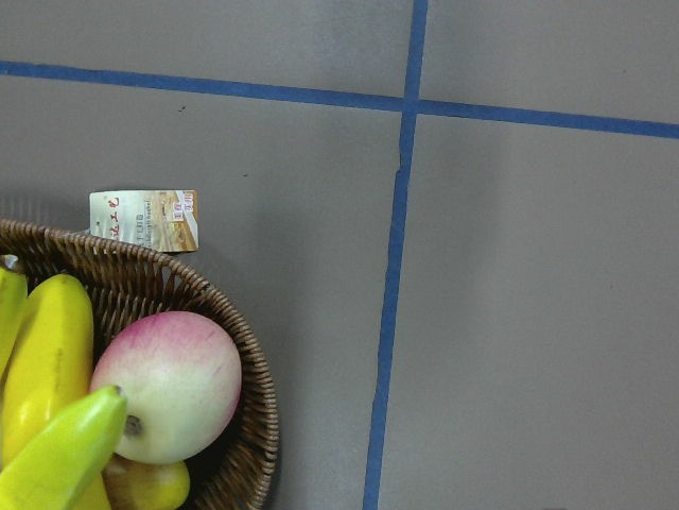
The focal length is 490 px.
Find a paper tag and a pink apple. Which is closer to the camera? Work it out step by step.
Paper tag: pixel (143, 220), depth ≈ 33.5 cm
Pink apple: pixel (164, 384), depth ≈ 25.5 cm
Depths: 25.5 < 33.5
Answer: pink apple
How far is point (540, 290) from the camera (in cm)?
34.2
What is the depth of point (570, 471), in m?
0.340
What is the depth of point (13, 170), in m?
0.346
